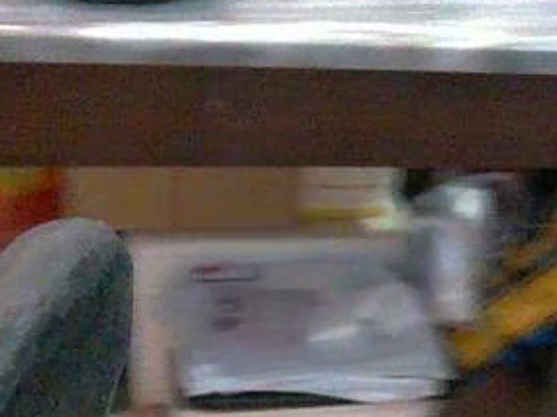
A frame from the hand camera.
In the real scene, the surface at (387, 331) and the surface at (405, 380) are separated by seven centimetres, point to point.
Along the camera's viewing axis, the surface at (226, 316) is ninety-four centimetres out.
The distance separating the surface at (226, 316) and the surface at (314, 51) is roughly fifty-five centimetres.
From where the picture was taken, the surface at (387, 331) is about ninety-three centimetres away.
The distance from the camera to the surface at (405, 380) exceeds that to the surface at (314, 51) by forty-four centimetres.
